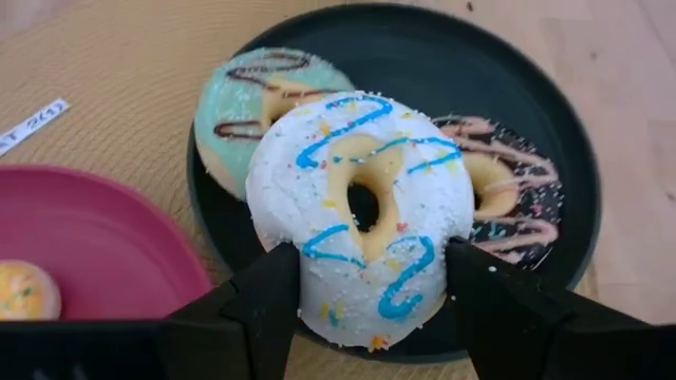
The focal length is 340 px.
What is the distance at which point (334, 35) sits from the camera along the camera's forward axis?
0.223m

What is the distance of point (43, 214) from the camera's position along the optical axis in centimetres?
16.5

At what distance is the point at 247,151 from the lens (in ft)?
0.482

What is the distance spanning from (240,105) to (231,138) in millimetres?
18

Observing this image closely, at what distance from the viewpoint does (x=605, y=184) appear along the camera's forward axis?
0.203 m

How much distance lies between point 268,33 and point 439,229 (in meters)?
0.165

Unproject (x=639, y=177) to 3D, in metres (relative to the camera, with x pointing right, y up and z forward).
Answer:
(0.181, 0.008, 0.205)

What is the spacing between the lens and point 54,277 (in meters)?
0.156

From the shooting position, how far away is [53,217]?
164 millimetres

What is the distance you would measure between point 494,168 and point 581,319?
0.313ft

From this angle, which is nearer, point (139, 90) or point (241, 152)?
point (241, 152)

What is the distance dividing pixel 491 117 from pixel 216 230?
0.161 m

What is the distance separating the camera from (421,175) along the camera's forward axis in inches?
3.98

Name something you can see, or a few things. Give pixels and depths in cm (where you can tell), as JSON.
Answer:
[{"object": "white donut", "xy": [364, 212]}, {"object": "mint donut", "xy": [238, 100], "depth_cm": 15.9}, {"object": "dark plate", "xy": [528, 127], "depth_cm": 18.9}, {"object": "chocolate donut", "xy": [507, 195], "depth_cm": 14.0}]

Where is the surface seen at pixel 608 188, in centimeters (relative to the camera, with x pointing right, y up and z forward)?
(16.0, 0.2, 20.1)

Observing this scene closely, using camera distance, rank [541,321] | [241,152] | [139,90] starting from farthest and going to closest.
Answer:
[139,90] > [241,152] > [541,321]

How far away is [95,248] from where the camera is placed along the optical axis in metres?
0.160

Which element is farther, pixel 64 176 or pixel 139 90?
pixel 139 90
